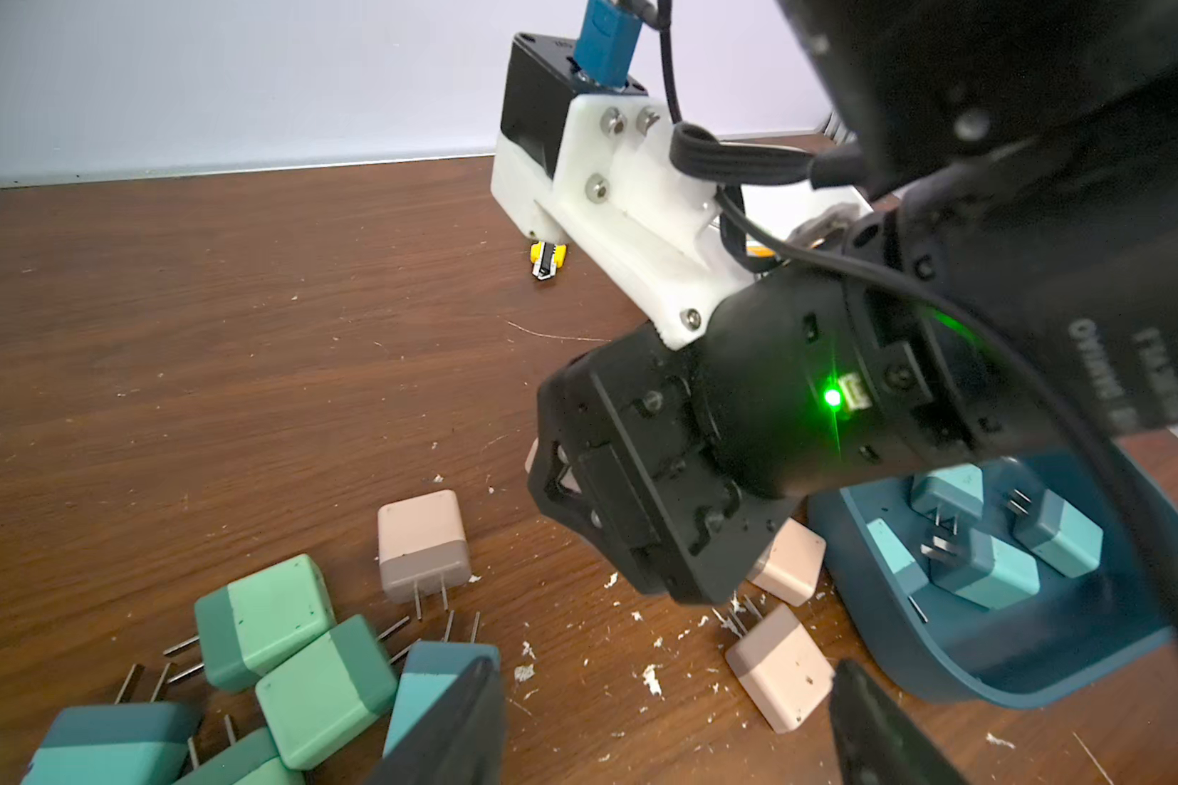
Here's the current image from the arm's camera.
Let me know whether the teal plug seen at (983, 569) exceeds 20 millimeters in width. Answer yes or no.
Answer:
yes
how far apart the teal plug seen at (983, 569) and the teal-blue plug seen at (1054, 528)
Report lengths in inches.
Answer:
3.6 inches
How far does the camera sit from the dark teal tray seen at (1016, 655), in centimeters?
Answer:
30.0 centimeters
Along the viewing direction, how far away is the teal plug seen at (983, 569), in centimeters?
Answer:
29.2 centimeters
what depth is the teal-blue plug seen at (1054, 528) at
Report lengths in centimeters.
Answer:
33.5 centimeters
